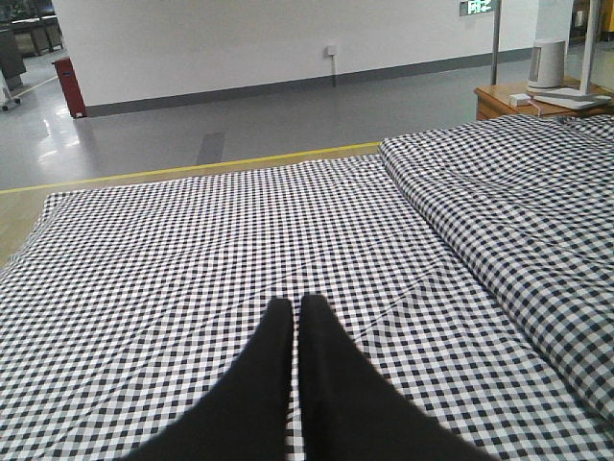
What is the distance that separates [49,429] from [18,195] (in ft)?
9.024

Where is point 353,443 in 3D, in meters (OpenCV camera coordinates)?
(0.007, 0.030, 0.061)

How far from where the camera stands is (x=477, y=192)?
1.014m

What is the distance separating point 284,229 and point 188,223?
0.265 metres

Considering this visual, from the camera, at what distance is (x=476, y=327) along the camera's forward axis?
2.440ft

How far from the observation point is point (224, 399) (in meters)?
0.074

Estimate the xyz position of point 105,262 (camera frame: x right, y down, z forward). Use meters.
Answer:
(-0.432, 0.119, 1.084)

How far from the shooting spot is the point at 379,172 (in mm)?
1339

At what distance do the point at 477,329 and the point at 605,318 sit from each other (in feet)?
0.588

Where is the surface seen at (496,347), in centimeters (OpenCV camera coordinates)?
(29.6, 20.1, 70.2)

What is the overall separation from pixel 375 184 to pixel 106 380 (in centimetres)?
80.4

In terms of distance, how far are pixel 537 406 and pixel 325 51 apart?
424.9cm

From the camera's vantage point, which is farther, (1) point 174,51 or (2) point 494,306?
(1) point 174,51

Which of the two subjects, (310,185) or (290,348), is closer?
(290,348)

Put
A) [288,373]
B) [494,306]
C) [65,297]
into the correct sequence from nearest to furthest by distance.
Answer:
1. [288,373]
2. [494,306]
3. [65,297]

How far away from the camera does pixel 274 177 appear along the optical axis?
1419 mm

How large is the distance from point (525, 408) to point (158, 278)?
27.81 inches

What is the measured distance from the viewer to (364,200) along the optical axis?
1.195 m

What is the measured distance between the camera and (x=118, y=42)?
170.24 inches

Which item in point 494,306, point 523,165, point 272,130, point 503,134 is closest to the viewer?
point 494,306

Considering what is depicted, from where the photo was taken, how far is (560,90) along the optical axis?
178.0 cm

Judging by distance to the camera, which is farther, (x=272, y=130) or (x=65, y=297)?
(x=272, y=130)

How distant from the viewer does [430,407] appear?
0.628 m
